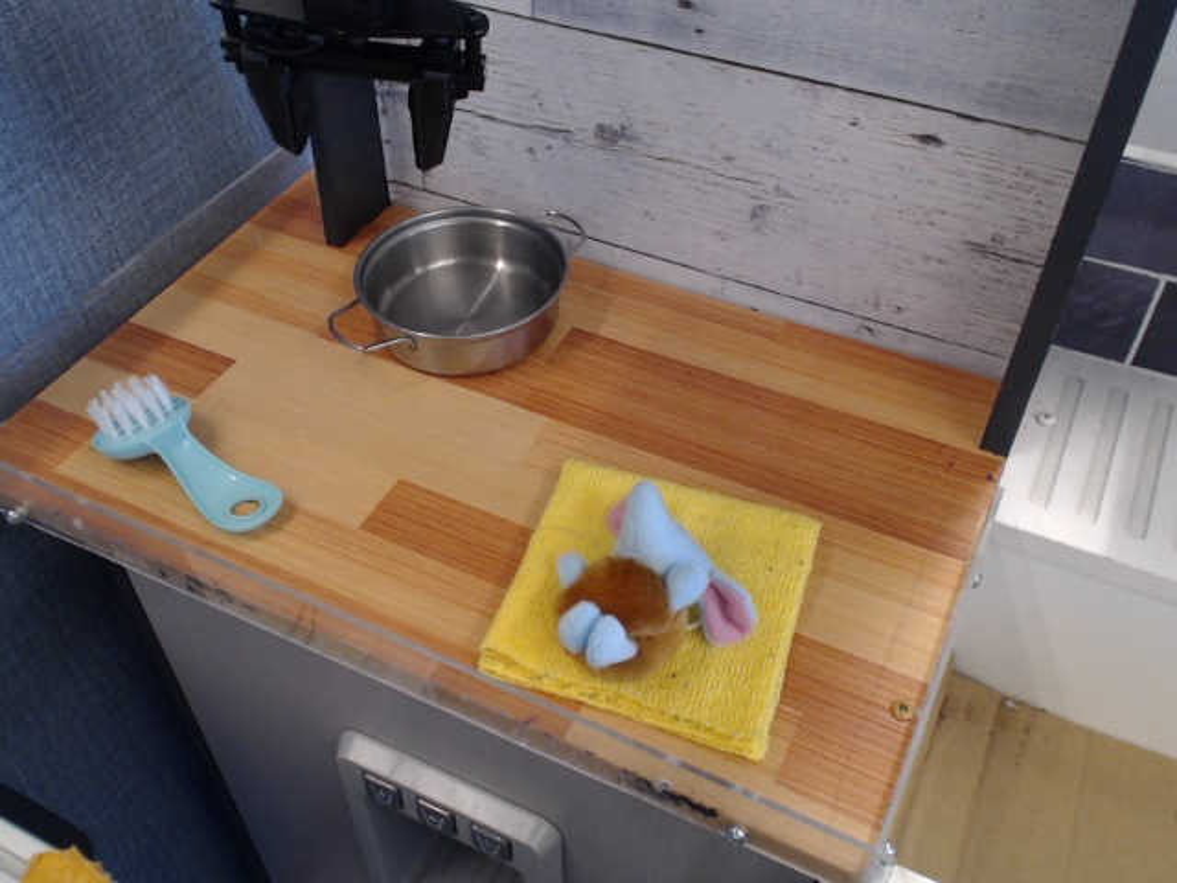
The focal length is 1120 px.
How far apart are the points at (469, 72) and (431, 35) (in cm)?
2.3
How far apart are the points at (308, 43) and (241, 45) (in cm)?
2.5
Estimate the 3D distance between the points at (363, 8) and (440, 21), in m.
0.03
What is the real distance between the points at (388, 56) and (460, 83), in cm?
2.9
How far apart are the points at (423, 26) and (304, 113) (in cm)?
8.0
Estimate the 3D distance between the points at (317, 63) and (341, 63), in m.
0.009
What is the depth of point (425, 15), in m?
0.42
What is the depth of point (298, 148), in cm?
46.5
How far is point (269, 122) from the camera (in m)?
0.45
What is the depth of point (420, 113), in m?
0.44
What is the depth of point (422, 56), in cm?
43.4
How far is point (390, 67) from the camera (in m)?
0.43
